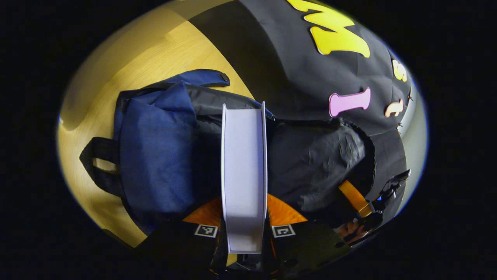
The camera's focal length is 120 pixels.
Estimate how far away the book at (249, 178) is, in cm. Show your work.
Physical size ≈ 4.0 cm
Opposite edges: (221, 178), (267, 178)
Size in pixels = 267 - 221 = 46 px
Distance = focal length * physical size / size in pixels = 120 * 4.0 / 46 = 10.4 cm
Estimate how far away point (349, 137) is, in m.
0.165
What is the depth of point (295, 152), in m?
0.195
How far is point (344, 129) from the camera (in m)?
0.170
